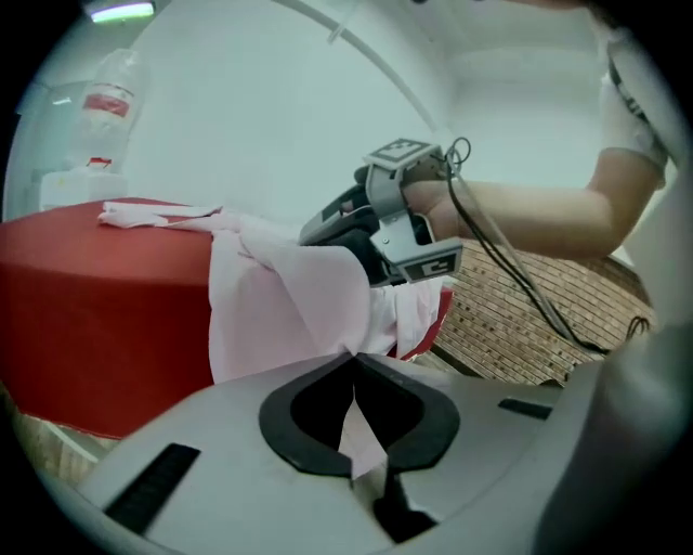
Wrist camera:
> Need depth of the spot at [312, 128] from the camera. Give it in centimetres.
Roughly 71.1 cm.
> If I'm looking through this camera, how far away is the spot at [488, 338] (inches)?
Its depth is about 42.3 in.
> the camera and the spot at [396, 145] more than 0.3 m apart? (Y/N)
N
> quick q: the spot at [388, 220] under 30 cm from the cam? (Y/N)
Y
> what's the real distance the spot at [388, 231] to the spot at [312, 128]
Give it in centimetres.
98.4 cm or so.
